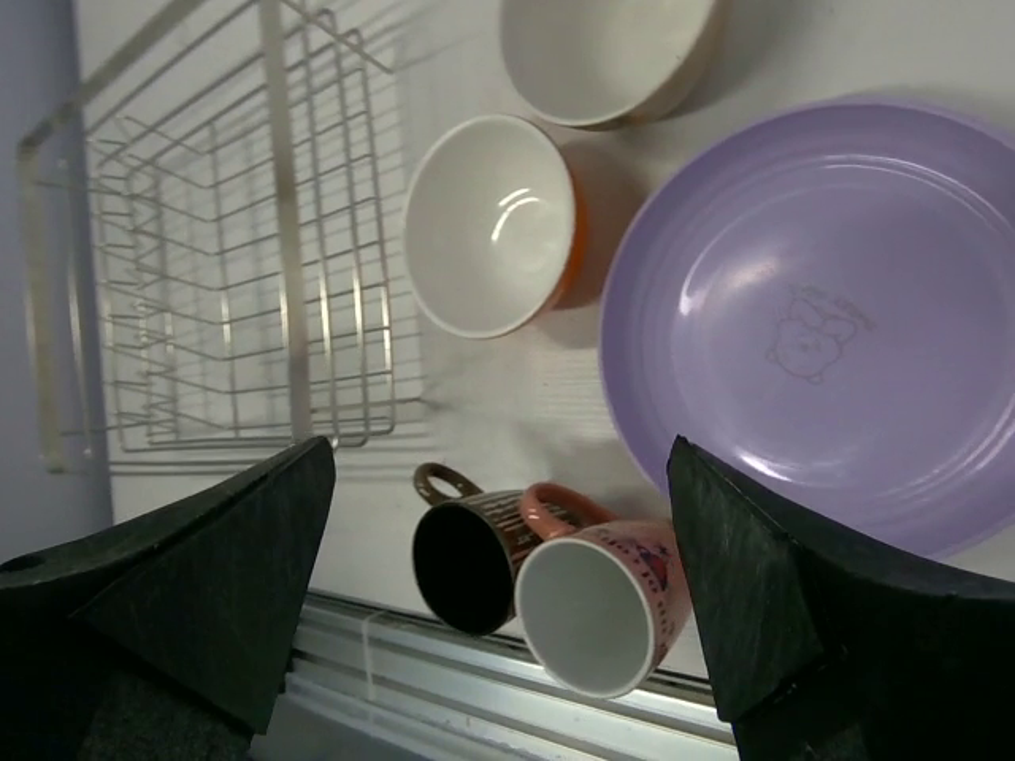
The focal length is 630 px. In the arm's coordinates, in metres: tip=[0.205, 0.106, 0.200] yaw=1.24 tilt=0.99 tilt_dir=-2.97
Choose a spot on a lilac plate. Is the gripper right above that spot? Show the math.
Lilac plate: at (809, 302)
Spot straight below the gripper: (749, 395)
Gap right in the image ≈ 0.026 m
Gap up in the image ≈ 0.045 m
Image right, in the arm's axes = (cos(yaw), sin(yaw)) = (cos(1.24), sin(1.24)) = (0.325, 0.946)
Image up, in the arm's axes = (-sin(yaw), cos(yaw)) = (-0.946, 0.325)
Move = gap right · image right + gap up · image up = 0.026 · (0.325, 0.946) + 0.045 · (-0.946, 0.325) = (-0.034, 0.039) m
New position = tip + move = (0.205, 0.106) + (-0.034, 0.039) = (0.171, 0.145) m
Length of the move = √((-0.034)² + 0.039²) = 0.052 m
Lined up (within 0.02 m)? 0.052 ≥ 0.02, so no
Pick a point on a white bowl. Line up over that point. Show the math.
White bowl: at (597, 64)
Spot straight below the gripper: (749, 395)
Gap right in the image ≈ -0.088 m
Gap up in the image ≈ 0.181 m
Image right, in the arm's axes = (cos(yaw), sin(yaw)) = (cos(1.24), sin(1.24)) = (0.325, 0.946)
Image up, in the arm's axes = (-sin(yaw), cos(yaw)) = (-0.946, 0.325)
Move = gap right · image right + gap up · image up = -0.088 · (0.325, 0.946) + 0.181 · (-0.946, 0.325) = (-0.200, -0.024) m
New position = tip + move = (0.205, 0.106) + (-0.200, -0.024) = (0.005, 0.082) m
Length of the move = √((-0.200)² + (-0.024)²) = 0.201 m
Lined up before the move (within 0.02 m)? 0.201 ≥ 0.02, so no
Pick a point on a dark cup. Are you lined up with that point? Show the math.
Dark cup: at (473, 539)
Spot straight below the gripper: (749, 395)
Gap right in the image ≈ -0.133 m
Gap up in the image ≈ -0.084 m
Image right, in the arm's axes = (cos(yaw), sin(yaw)) = (cos(1.24), sin(1.24)) = (0.325, 0.946)
Image up, in the arm's axes = (-sin(yaw), cos(yaw)) = (-0.946, 0.325)
Move = gap right · image right + gap up · image up = -0.133 · (0.325, 0.946) + (-0.084) · (-0.946, 0.325) = (0.036, -0.153) m
New position = tip + move = (0.205, 0.106) + (0.036, -0.153) = (0.241, -0.047) m
Length of the move = √(0.036² + (-0.153)²) = 0.157 m
Lined up (within 0.02 m)? 0.157 ≥ 0.02, so no
